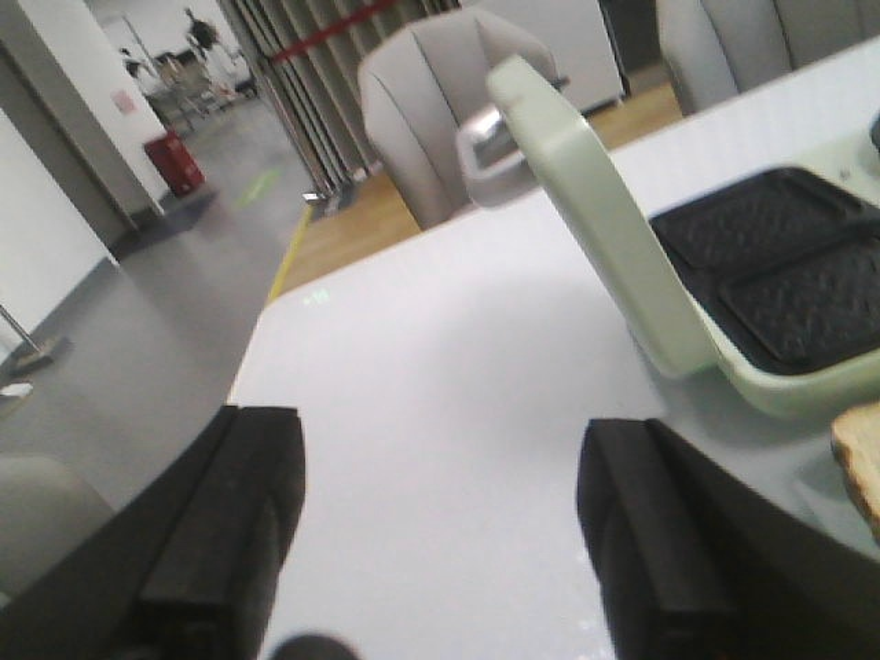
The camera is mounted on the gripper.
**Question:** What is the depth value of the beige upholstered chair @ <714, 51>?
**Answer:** That's 1243 millimetres.

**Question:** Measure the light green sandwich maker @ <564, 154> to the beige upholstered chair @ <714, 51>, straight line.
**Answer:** Looks like 1103 millimetres.

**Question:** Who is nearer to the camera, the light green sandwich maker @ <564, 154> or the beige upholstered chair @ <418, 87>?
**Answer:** That would be the light green sandwich maker.

